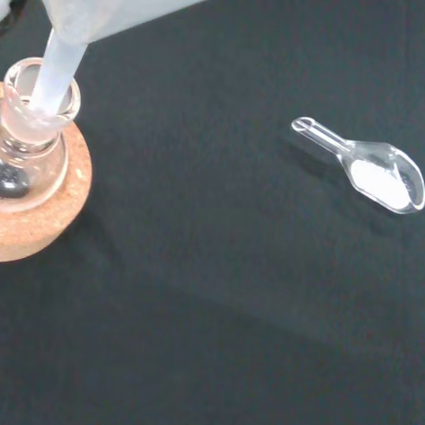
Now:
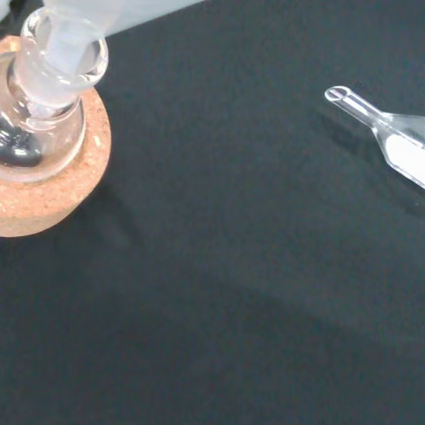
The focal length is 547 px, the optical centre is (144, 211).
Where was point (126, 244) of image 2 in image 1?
[107, 266]
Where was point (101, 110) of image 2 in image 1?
[82, 145]
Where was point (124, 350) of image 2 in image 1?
[106, 364]
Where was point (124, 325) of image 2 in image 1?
[106, 341]
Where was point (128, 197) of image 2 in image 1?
[109, 223]
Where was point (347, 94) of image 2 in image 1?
[312, 124]
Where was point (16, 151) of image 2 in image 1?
[5, 184]
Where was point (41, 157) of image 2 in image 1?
[28, 189]
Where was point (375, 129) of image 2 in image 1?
[339, 156]
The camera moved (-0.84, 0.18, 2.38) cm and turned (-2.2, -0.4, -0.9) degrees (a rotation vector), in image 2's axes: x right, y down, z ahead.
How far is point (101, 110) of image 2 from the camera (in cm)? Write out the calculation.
Same point in image 1: (82, 145)
Lens distortion: small
With the camera's turn undone = (82, 145) rotated by (2.2, 0.4, 0.9) degrees = (87, 123)
Disparity in x = 87 - 101 = -14 px
Pixels from centre = 87 - 144 = -57 px
Depth = (focal length · move right - pixels from centre · move ahead) / disparity = (547 · (-0.84) - (-57) · 2.38) / (-14) = (-459.48 - (-135.66)) / (-14) = -323.82 / (-14) = 23.1 cm
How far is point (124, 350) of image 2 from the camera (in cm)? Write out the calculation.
Same point in image 1: (106, 364)
Lens distortion: small
With the camera's turn undone = (106, 364) rotated by (2.2, 0.4, 0.9) degrees = (108, 341)
Disparity in x = 108 - 124 = -16 px
Pixels from centre = 108 - 144 = -36 px
Depth = (focal length · move right - pixels from centre · move ahead) / disparity = (547 · (-0.84) - (-36) · 2.38) / (-16) = (-459.48 - (-85.68)) / (-16) = -373.8 / (-16) = 23.4 cm
